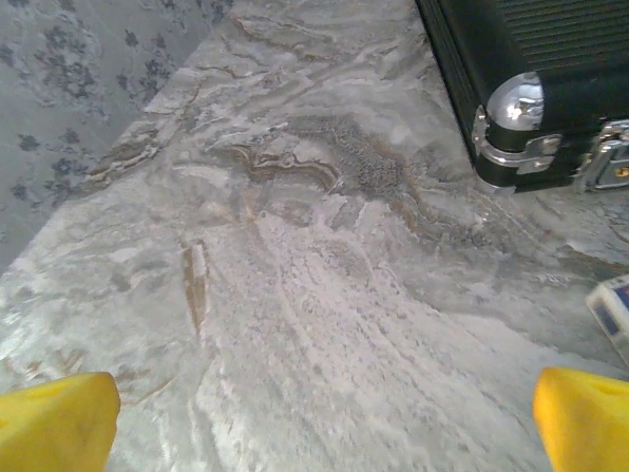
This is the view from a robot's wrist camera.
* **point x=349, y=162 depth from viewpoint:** 0.23 metres
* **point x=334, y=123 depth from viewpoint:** 0.25 metres
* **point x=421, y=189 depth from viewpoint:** 0.21 metres
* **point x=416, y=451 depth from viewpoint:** 0.15 metres
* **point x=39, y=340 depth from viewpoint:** 0.21 metres
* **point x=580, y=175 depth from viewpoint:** 0.18 metres
